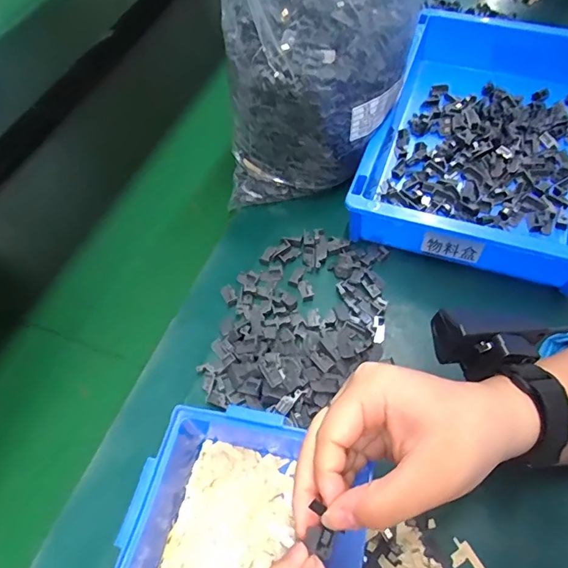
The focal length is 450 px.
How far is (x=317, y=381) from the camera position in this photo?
1.129ft

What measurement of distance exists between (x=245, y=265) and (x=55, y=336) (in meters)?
0.182

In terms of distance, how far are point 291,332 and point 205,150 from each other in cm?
25.0

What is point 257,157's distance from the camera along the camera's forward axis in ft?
1.443

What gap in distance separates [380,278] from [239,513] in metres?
0.225

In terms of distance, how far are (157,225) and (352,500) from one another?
37.8 cm

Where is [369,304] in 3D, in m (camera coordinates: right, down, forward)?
(0.076, 0.019, 0.393)

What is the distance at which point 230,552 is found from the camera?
29.5 centimetres

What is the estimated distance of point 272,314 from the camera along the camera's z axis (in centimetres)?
39.3

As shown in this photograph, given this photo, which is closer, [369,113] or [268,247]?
[369,113]

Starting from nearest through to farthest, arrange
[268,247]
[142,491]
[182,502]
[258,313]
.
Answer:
[142,491] → [182,502] → [258,313] → [268,247]

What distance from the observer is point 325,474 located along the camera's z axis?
0.710ft

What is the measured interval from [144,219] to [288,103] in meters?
0.227

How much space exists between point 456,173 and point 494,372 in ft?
0.839

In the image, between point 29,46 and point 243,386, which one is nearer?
point 243,386

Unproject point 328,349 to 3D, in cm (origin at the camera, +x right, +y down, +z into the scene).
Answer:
(3.6, 5.4, 36.3)

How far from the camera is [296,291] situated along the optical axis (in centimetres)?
40.7

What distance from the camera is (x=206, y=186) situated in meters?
0.507

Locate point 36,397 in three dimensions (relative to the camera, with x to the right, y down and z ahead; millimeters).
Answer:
(-208, 96, 393)

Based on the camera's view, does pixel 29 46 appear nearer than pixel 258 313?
No

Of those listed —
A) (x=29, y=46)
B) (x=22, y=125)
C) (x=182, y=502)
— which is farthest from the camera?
(x=29, y=46)

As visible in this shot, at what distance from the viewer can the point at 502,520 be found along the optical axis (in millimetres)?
301

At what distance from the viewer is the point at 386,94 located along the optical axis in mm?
389
